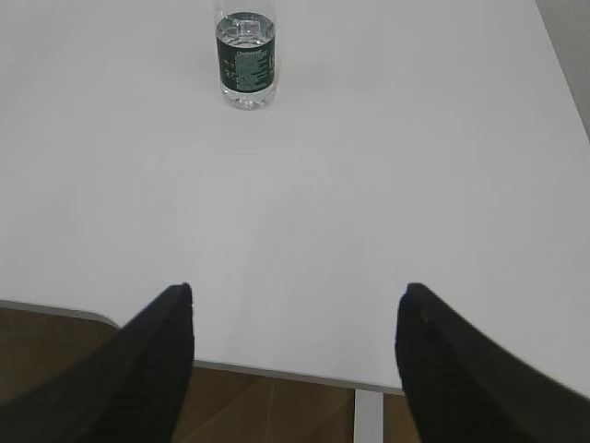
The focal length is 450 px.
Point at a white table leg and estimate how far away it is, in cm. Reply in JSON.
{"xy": [369, 417], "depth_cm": 88.7}
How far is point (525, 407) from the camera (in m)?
0.07
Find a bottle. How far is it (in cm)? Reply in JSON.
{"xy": [246, 56], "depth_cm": 43.6}
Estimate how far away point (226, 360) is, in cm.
33.1
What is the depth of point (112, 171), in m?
0.43
